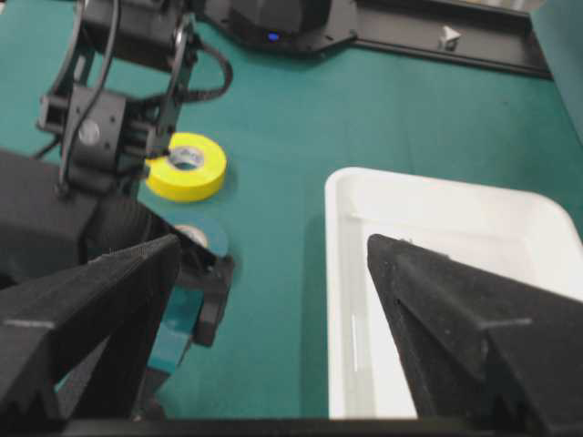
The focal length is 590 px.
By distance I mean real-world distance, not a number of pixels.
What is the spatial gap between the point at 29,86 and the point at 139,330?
51.8 cm

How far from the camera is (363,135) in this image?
614mm

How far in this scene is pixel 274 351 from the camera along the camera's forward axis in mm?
421

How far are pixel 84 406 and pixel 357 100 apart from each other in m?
0.579

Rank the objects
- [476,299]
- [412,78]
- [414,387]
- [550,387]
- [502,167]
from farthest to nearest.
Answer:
[412,78]
[502,167]
[414,387]
[476,299]
[550,387]

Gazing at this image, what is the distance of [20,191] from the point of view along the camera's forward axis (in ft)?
0.809

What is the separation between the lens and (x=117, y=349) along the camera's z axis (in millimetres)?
126

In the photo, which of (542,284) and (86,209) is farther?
(542,284)

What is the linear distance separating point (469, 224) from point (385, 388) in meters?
0.189

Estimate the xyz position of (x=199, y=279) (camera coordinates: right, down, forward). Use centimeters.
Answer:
(-4.5, 2.6, 29.4)

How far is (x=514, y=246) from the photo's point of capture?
53.7 cm

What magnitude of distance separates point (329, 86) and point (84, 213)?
0.460 metres

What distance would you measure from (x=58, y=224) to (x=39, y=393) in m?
0.172

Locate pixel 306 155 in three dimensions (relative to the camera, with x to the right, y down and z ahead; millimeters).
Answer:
(16, -70, 575)

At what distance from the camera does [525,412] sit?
78mm

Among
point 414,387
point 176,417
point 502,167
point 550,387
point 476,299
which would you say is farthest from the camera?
point 502,167

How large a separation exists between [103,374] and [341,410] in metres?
0.258

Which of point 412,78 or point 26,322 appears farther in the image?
point 412,78

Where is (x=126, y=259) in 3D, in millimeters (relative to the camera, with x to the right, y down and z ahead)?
(-35, 7, 126)

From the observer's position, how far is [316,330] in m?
0.439

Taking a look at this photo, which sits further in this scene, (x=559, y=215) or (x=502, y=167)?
(x=502, y=167)

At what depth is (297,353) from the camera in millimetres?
423

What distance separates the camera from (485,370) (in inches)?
3.40
